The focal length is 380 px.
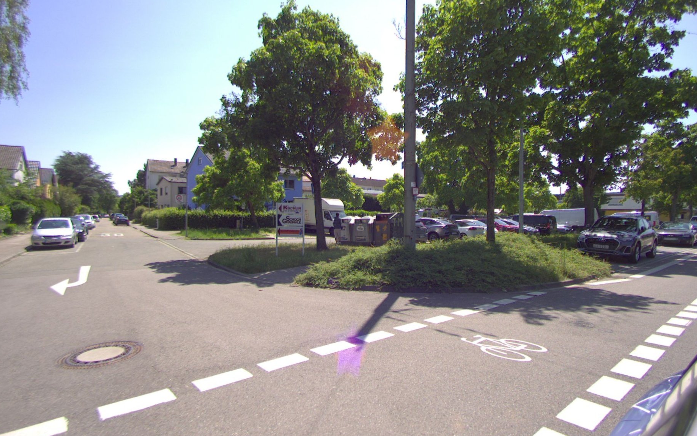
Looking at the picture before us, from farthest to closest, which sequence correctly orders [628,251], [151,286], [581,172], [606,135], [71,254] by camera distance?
[581,172] → [606,135] → [71,254] → [628,251] → [151,286]

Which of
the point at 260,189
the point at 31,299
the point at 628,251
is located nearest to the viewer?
the point at 31,299

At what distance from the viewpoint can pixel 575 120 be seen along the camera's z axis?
2050 cm

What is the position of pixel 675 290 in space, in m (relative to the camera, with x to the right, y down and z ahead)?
(7.04, 1.50, 8.34)

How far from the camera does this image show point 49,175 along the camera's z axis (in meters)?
74.2

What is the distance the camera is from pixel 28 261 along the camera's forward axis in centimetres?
1283

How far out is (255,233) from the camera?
27.4 m

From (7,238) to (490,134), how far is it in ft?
88.8

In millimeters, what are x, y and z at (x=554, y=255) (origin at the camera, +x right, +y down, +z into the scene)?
(6070, 1066, 11338)

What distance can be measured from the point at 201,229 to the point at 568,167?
82.6 ft

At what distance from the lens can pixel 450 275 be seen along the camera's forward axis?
8421mm

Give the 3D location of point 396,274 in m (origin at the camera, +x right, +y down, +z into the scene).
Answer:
(1.05, 1.19, 8.45)

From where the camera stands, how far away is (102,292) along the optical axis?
755 cm

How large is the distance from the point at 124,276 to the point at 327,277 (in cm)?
528

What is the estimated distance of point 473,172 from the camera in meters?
22.4

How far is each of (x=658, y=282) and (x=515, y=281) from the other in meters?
3.97

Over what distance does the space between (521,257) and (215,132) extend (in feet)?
35.4

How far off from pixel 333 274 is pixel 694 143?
37176 mm

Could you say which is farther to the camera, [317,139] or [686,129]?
[686,129]

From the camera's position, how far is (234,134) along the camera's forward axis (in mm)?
14395

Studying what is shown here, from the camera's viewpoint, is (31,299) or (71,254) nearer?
(31,299)

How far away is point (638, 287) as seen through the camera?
348 inches

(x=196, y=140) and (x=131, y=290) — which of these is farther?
(x=196, y=140)
